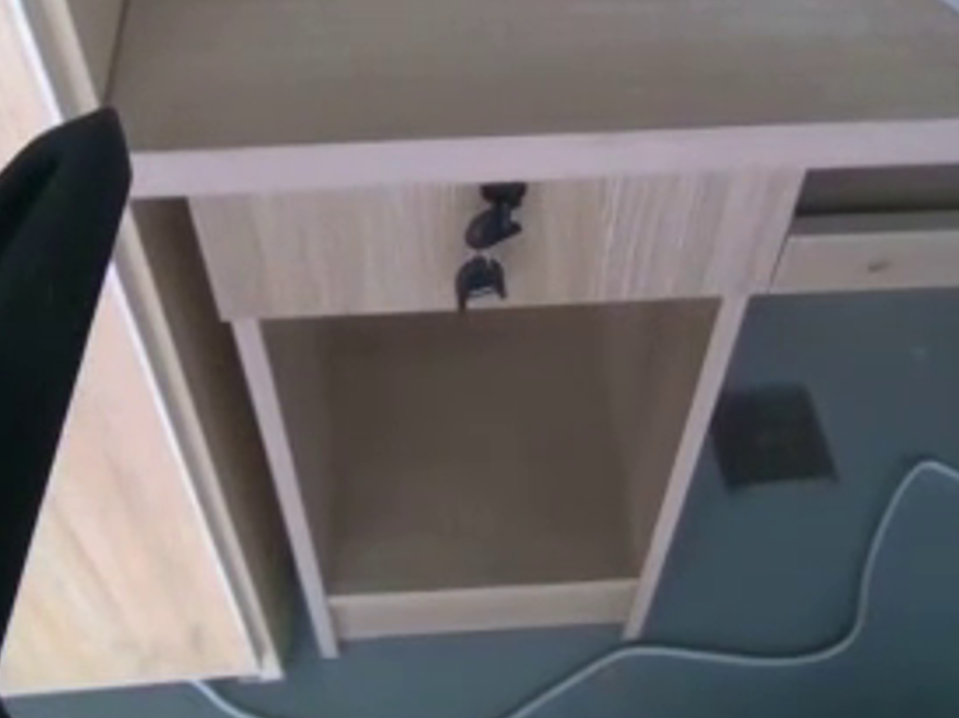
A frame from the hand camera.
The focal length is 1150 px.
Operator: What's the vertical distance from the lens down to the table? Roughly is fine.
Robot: 362 millimeters
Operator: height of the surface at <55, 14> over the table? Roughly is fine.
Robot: 60 millimeters
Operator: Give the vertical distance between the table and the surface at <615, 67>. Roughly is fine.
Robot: 0 millimeters
